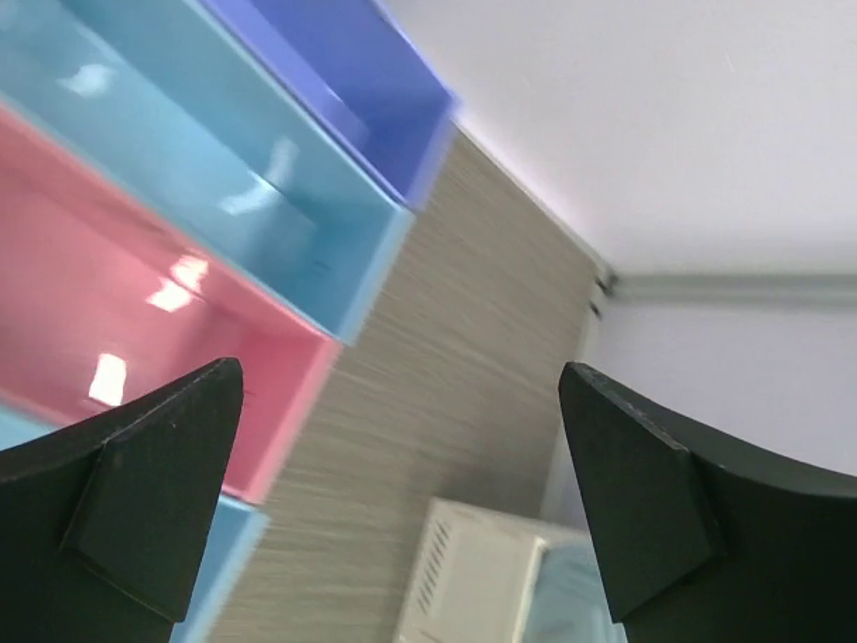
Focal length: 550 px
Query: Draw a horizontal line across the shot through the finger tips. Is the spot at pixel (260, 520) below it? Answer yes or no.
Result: yes
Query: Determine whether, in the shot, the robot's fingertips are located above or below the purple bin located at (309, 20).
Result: below
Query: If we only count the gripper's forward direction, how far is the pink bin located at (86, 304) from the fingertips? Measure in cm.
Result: 6.9 centimeters
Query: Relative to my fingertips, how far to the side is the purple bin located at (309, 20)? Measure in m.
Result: 0.049 meters to the left
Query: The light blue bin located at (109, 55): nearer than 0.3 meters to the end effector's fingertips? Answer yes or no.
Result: yes
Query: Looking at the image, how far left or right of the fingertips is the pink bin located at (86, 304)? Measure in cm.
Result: 13.6 centimeters to the left
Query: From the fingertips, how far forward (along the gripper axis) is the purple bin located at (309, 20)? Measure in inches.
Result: 8.4 inches
